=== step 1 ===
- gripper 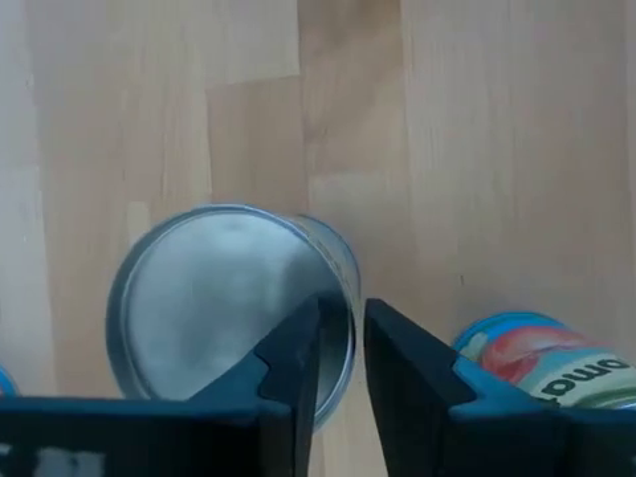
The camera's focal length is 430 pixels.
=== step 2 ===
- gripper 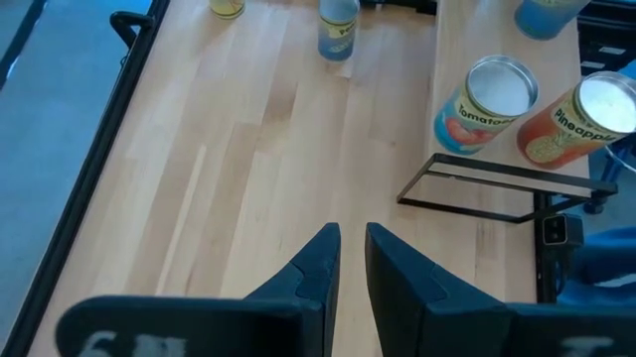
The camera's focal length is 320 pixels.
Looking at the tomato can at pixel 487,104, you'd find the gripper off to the left in this shot.
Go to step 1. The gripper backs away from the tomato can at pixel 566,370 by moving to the left.
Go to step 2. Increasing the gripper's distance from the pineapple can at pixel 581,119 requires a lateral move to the left.
